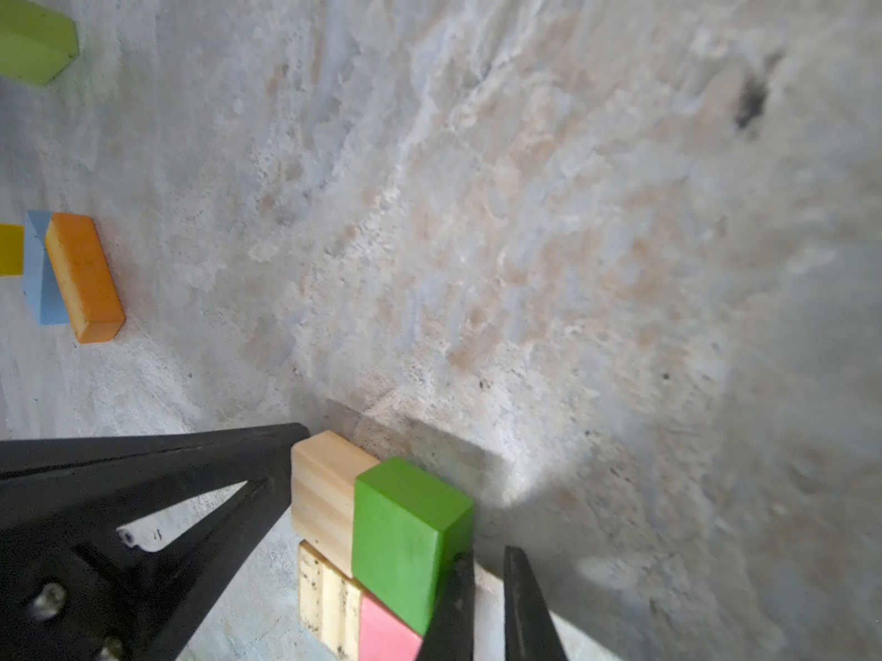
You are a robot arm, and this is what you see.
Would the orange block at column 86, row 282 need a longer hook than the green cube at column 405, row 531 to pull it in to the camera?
yes
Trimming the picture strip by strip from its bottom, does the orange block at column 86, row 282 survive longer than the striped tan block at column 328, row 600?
yes
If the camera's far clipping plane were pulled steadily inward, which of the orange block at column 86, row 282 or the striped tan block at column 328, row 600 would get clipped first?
the orange block
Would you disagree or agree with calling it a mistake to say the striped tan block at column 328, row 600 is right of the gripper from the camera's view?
agree
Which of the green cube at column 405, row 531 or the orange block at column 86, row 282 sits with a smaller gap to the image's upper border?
the orange block
